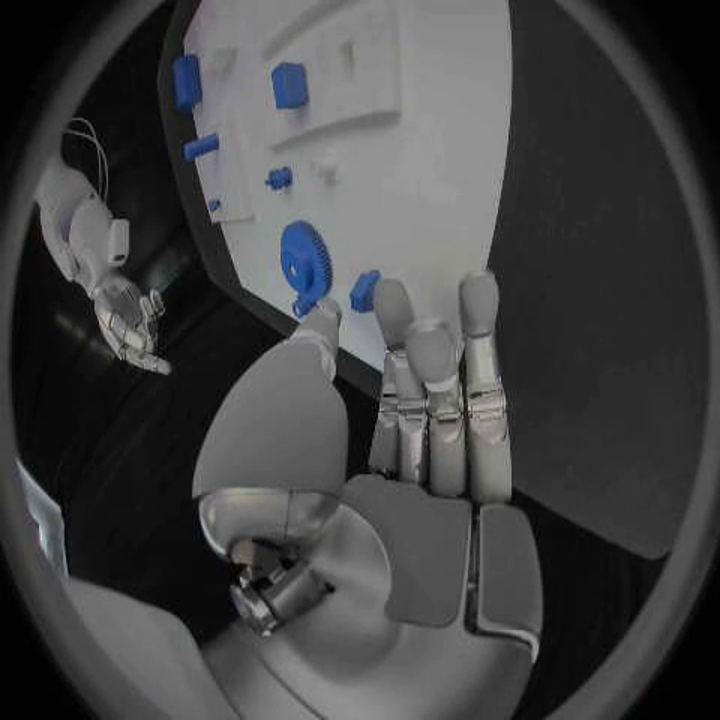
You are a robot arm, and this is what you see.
How far into the scene is the peg at (365, 290), counting from the camera? Measure in centimetres. Leave out the unit. 12.7
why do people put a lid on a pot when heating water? it keeps the heat in so the water boils faster.
What's the z-distance of the surface at (521, 464) from the camera? Measure in centimetres. Leave out the unit. 14.8
distance camera the surface at (392, 153)
Measure in centimetres. Leave out the unit. 8.4
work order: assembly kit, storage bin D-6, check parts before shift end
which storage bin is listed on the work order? D-6
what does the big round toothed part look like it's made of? blue plastic
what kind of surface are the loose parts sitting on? they're on a pale, flat board or tabletop with dark surroundings.
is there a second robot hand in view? yes, on the left
